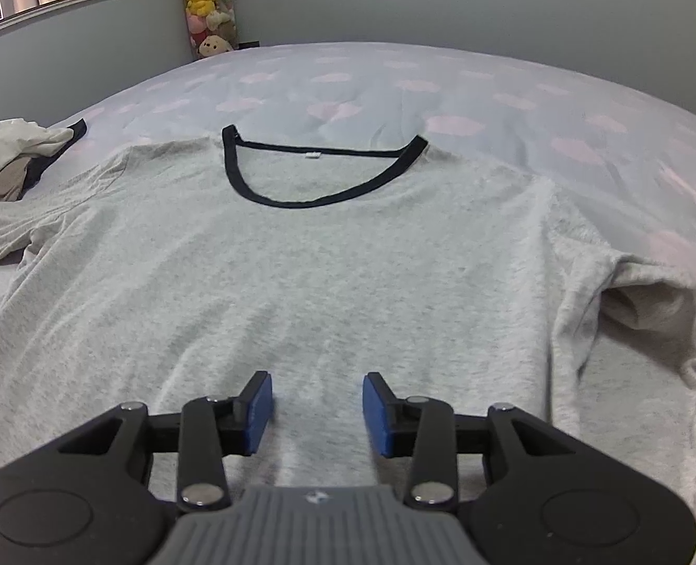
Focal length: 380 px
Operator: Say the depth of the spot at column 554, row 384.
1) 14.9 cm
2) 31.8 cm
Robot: 1
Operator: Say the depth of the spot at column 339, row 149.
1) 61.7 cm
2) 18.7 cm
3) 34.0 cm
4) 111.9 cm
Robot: 3
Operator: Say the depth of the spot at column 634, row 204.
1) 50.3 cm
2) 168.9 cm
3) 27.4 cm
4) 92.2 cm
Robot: 3
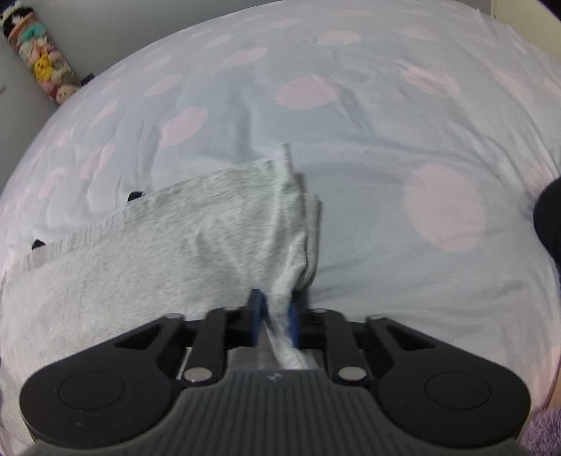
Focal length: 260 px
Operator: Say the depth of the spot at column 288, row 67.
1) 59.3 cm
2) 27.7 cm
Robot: 2
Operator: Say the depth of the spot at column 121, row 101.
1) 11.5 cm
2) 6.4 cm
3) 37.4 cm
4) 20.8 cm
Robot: 3
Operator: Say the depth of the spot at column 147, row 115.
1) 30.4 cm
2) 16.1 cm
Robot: 1
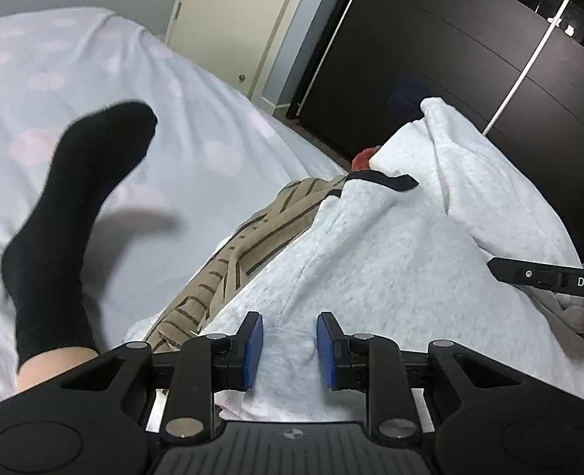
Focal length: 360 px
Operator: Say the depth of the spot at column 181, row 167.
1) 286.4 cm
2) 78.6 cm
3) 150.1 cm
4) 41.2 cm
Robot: 4
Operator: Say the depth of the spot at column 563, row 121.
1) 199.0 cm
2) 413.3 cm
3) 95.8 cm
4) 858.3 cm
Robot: 3
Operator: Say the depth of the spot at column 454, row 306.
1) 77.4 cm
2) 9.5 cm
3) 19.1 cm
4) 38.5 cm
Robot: 3
